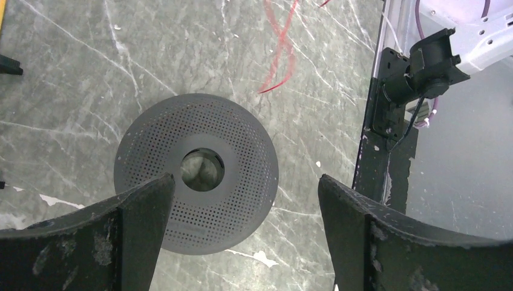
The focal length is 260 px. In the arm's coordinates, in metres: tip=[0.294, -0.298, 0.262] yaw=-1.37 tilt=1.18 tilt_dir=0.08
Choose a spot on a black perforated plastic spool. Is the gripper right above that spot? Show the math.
Black perforated plastic spool: pixel (193, 121)
Going straight down, the gripper lands at: (209, 200)
Offset right in the image ≈ -0.026 m
Offset up in the image ≈ 0.097 m
Image right, in the arm's axes = (cos(yaw), sin(yaw)) = (cos(-1.37), sin(-1.37)) = (0.199, -0.980)
Image up, in the arm's axes = (-sin(yaw), cos(yaw)) = (0.980, 0.199)
Move = offset right × image right + offset up × image up = -0.026 × (0.199, -0.980) + 0.097 × (0.980, 0.199) = (0.090, 0.045) m
Target = tip + move = (0.294, -0.298) + (0.090, 0.045) = (0.384, -0.253) m
Length of the move = √(0.090² + 0.045²) = 0.101 m
Lined up (within 0.02 m)? 0.101 ≥ 0.02, so no
